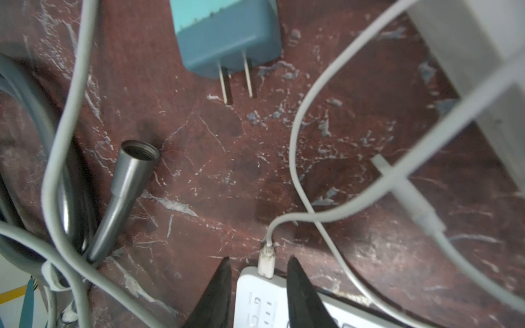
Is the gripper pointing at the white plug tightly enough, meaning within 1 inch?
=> yes
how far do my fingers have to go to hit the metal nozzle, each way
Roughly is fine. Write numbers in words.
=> three inches left, then one inch up, then one inch forward
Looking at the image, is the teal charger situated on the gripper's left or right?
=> left
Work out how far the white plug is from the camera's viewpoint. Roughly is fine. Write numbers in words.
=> four inches
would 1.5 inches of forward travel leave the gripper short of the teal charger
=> no
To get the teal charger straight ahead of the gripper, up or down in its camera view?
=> up
